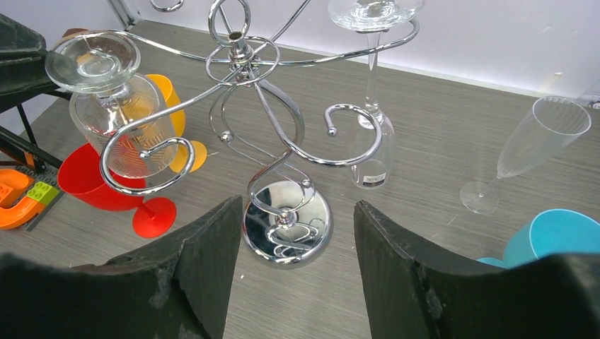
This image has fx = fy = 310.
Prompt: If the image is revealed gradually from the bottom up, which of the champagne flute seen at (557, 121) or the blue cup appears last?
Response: The champagne flute.

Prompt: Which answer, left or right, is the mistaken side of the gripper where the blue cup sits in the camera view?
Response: Left.

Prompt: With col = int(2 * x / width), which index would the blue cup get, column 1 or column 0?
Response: Column 1.

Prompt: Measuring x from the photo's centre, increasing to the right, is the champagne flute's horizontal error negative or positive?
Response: Positive.

